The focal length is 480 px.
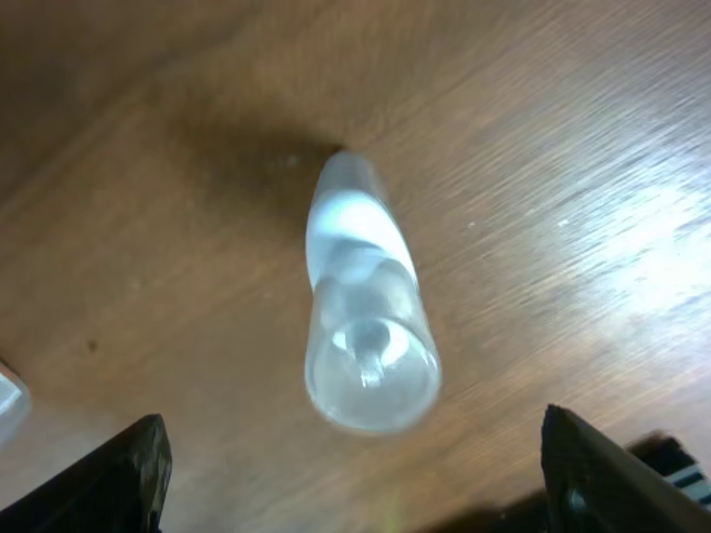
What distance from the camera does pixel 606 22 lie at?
20.7 cm

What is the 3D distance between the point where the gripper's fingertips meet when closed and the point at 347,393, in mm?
34

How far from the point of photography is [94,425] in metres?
0.283

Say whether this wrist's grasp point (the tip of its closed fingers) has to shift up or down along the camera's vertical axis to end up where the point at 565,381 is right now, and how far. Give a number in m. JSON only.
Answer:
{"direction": "down", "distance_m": 0.030}

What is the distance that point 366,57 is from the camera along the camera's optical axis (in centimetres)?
21.1

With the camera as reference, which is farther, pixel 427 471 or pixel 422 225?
pixel 427 471

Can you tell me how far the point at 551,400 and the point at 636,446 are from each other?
64 millimetres

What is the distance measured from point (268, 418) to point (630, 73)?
254 mm

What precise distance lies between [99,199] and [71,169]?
0.019 meters

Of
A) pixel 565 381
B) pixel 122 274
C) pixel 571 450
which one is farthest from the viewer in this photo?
pixel 565 381

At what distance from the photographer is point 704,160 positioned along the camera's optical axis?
229 millimetres

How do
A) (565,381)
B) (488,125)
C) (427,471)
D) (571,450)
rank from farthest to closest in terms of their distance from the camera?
(427,471) > (565,381) > (488,125) > (571,450)

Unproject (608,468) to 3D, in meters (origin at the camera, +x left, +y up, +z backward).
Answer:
(-0.037, -0.030, -0.072)

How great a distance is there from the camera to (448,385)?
274mm

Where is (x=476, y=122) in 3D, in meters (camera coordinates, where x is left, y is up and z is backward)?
(-0.055, 0.066, -0.222)

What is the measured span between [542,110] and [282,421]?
21.6 centimetres

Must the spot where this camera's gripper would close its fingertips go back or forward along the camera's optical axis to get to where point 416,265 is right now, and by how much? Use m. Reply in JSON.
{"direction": "forward", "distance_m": 0.152}

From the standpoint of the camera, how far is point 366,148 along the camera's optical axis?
0.225 metres

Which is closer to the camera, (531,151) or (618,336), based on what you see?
(531,151)

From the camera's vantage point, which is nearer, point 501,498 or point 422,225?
point 422,225

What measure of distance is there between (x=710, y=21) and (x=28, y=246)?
33.5 cm

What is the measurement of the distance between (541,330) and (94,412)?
0.858ft

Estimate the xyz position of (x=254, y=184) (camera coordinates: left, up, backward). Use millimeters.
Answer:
(49, 40, -231)

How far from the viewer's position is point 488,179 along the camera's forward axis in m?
0.231

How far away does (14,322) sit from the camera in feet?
0.842

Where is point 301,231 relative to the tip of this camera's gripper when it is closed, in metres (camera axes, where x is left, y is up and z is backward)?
(0.023, 0.052, -0.145)

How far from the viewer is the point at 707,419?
11.19 inches
